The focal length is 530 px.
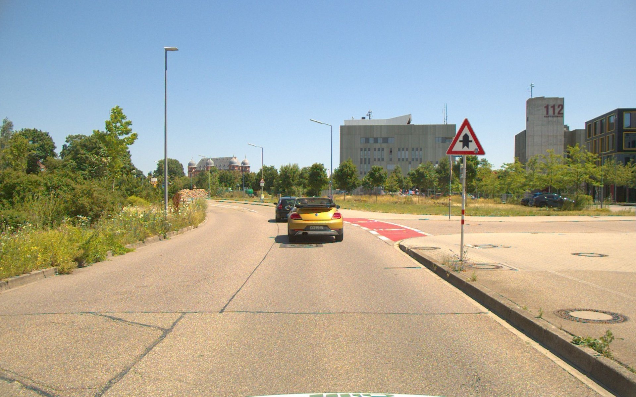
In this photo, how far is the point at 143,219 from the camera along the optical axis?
59.4 feet

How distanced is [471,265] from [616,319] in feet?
14.7

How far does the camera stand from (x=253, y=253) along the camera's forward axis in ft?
45.4

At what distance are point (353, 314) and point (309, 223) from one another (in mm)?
9572

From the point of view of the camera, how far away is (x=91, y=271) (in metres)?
11.1

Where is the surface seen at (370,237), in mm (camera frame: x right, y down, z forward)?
(1606, 1381, 18192)

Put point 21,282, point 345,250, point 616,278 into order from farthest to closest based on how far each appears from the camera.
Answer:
point 345,250 → point 21,282 → point 616,278

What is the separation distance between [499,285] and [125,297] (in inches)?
219

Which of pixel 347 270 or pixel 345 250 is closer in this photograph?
pixel 347 270

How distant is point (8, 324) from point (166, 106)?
20447mm

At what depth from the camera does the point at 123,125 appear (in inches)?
1048

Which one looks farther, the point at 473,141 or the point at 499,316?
the point at 473,141

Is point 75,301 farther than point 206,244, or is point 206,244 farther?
point 206,244

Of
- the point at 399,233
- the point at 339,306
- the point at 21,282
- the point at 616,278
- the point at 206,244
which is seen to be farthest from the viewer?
the point at 399,233

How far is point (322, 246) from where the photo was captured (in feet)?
50.2

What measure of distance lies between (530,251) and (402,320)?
23.8 feet

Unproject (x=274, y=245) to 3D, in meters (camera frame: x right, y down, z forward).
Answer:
(-1.46, 1.42, 15.87)

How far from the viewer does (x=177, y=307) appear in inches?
278

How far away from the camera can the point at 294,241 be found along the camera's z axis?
1709 centimetres

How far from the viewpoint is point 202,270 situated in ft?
35.3

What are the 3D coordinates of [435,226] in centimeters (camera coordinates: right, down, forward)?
(499, 134, 2383)

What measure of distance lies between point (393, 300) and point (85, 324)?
4.06 meters

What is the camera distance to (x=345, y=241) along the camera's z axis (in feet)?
55.9
